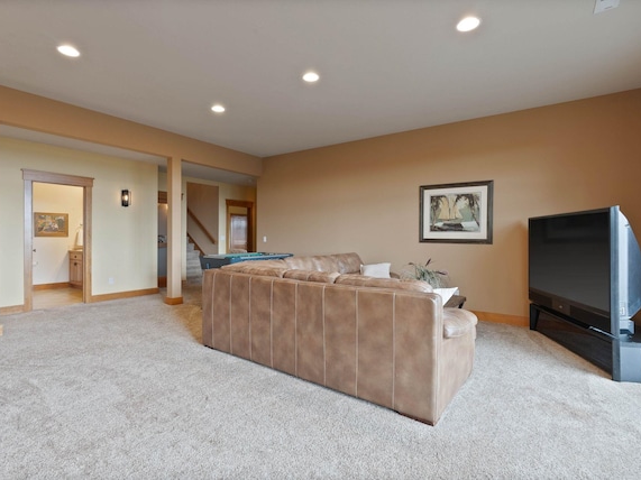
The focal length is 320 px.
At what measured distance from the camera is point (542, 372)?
278 cm

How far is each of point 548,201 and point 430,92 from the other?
2.03 metres

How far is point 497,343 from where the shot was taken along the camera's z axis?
3.49 m

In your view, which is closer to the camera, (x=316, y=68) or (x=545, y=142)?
(x=316, y=68)

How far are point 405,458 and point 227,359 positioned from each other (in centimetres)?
180

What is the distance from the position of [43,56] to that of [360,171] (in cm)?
424

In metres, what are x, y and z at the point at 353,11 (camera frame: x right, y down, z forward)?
(0.23, -1.64, 2.31)

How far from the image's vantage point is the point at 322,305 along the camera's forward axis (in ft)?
7.66

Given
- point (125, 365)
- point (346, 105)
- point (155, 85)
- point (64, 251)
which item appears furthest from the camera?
point (64, 251)

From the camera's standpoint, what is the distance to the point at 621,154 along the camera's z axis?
3774 mm

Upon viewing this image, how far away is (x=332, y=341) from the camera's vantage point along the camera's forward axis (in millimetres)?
2298

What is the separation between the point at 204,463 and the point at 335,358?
1.04 meters

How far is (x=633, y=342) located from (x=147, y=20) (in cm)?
451

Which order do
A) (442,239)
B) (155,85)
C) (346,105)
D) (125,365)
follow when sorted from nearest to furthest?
(125,365) → (155,85) → (346,105) → (442,239)

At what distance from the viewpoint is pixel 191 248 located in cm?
848

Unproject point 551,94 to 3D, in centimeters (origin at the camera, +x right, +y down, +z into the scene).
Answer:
(265, -167, 380)

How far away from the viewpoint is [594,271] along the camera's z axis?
9.60 ft

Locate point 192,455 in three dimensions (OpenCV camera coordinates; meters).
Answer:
(-0.66, 1.11, 1.61)

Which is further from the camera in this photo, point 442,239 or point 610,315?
point 442,239

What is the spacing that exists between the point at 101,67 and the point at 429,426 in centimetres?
408

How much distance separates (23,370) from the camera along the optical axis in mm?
2544

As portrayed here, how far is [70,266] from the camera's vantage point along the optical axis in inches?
278
